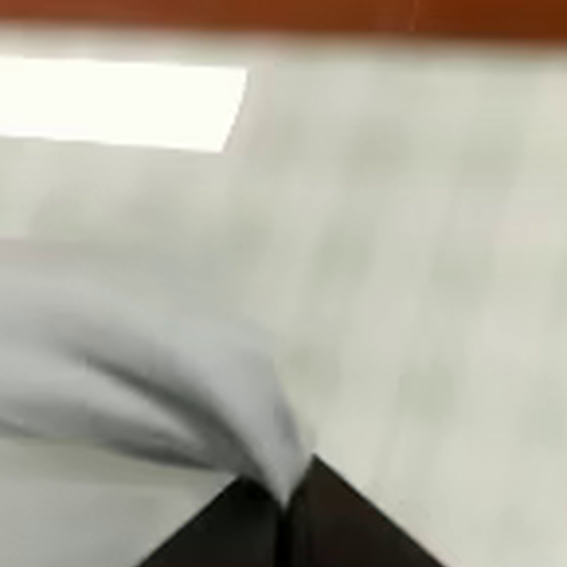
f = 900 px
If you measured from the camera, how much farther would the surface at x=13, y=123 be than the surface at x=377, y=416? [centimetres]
16 cm
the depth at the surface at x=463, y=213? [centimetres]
59 cm
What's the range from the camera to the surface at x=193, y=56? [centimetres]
69 cm
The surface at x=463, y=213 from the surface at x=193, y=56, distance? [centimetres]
25 cm
